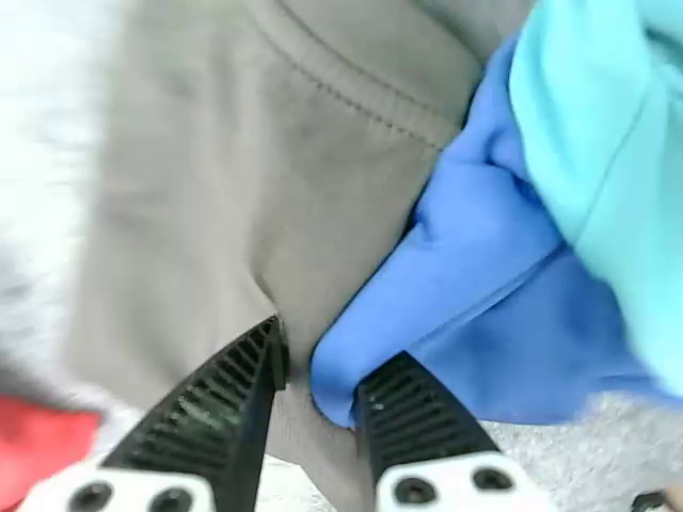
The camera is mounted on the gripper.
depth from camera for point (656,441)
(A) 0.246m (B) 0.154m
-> A
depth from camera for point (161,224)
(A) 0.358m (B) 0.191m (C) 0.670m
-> B
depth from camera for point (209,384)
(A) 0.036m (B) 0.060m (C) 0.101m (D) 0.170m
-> C
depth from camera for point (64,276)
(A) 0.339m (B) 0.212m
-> B
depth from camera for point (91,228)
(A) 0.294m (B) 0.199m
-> B
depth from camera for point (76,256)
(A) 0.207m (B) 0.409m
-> A
